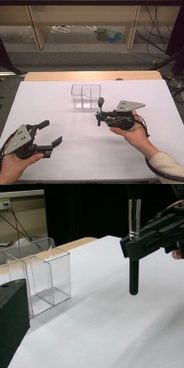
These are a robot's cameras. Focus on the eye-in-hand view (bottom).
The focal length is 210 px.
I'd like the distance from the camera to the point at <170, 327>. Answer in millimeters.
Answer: The camera is 319 mm from the point at <170, 327>.
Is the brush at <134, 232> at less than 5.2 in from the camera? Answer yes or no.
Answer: no
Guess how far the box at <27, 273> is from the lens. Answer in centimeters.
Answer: Roughly 29.9 cm from the viewpoint.
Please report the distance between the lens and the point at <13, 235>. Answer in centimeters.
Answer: Looks like 181.8 cm.
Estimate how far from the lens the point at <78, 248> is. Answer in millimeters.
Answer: Maybe 634 mm.
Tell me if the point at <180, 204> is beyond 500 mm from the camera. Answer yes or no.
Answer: no
